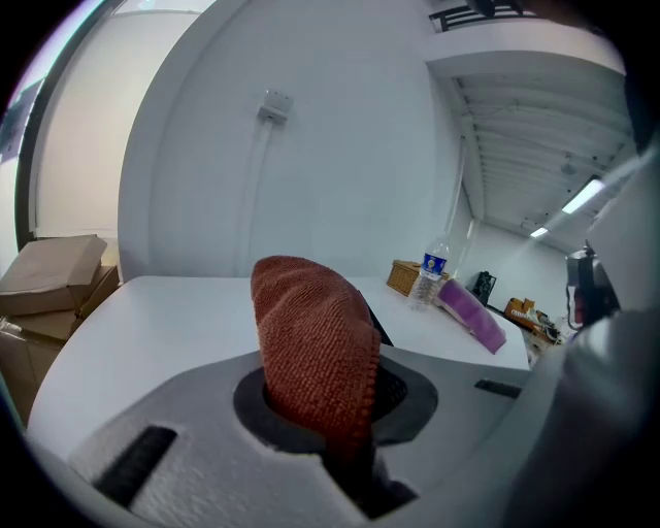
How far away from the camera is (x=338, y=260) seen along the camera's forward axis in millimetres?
662

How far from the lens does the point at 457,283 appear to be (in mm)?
407

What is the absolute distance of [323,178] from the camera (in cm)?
50.1

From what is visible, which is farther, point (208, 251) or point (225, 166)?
point (208, 251)

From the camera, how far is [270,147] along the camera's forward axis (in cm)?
37.2

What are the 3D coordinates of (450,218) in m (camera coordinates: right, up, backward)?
(1.315, 0.501, -1.428)

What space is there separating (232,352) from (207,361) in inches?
1.37

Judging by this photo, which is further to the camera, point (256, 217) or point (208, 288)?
point (256, 217)

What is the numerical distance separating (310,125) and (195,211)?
0.434 m

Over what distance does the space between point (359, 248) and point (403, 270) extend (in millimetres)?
252

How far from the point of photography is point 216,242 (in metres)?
0.378

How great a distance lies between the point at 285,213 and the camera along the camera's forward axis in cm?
47.1

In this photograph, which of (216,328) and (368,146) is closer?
(216,328)

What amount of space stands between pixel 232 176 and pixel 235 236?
0.547ft

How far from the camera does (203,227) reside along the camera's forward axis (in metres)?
0.343

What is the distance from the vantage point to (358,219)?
0.652 m

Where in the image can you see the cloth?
[315, 347]

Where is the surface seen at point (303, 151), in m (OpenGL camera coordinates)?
(-0.084, 0.358, -0.428)
